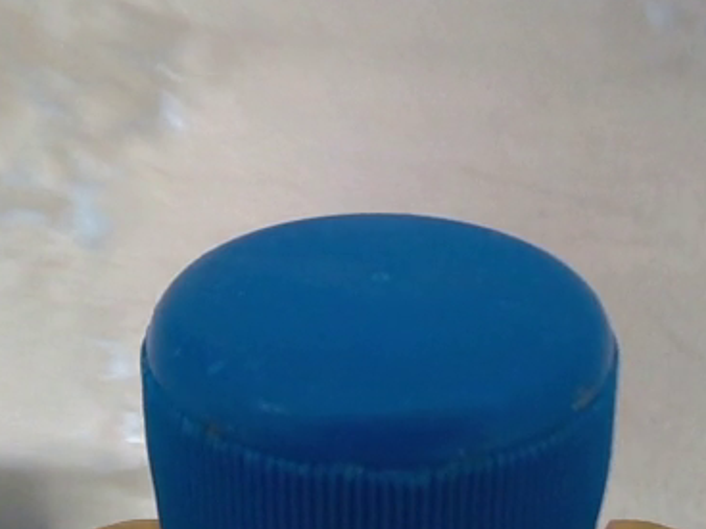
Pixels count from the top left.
How far is the spot at pixel (194, 0) to the spot at pixel (474, 37) in meters? Reply in plain English.
=> Best guess: 0.081 meters.
Looking at this photo, is the spot at pixel (505, 89) or the spot at pixel (152, 301) farther from where the picture was taken? Reply in plain English.
=> I'd go with the spot at pixel (152, 301).
Work out how much farther the spot at pixel (10, 464) lies from the camera than the spot at pixel (413, 198) does. [meters] Reply in plain English.
=> The spot at pixel (10, 464) is 0.039 meters farther back.
I need to know: is the spot at pixel (194, 0) over 0.1 meters from the camera? Reply YES or NO.
=> YES
Depth of the spot at pixel (474, 37) from the viewer in meters? Reply in plain English.
=> Depth: 0.203 meters.
